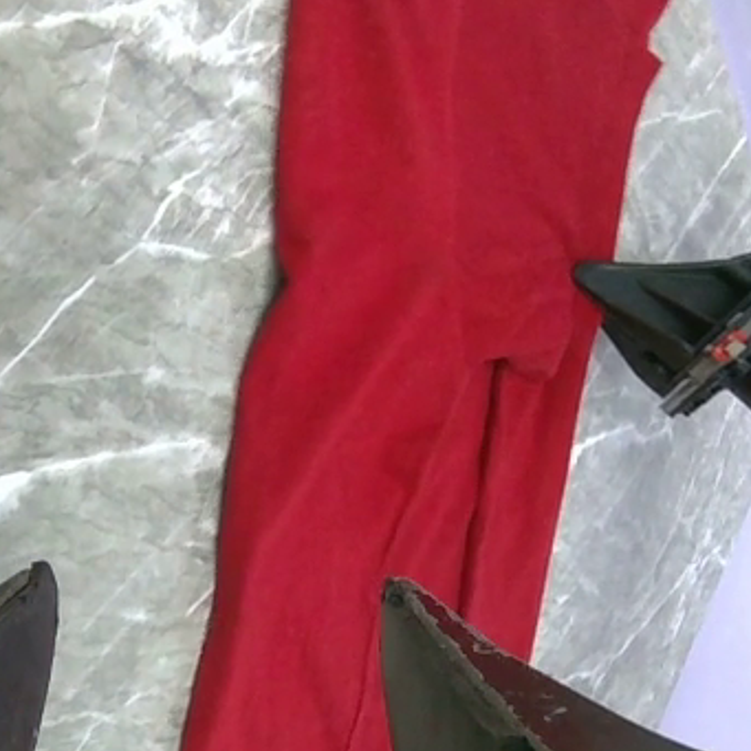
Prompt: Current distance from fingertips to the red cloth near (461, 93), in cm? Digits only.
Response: 30.7

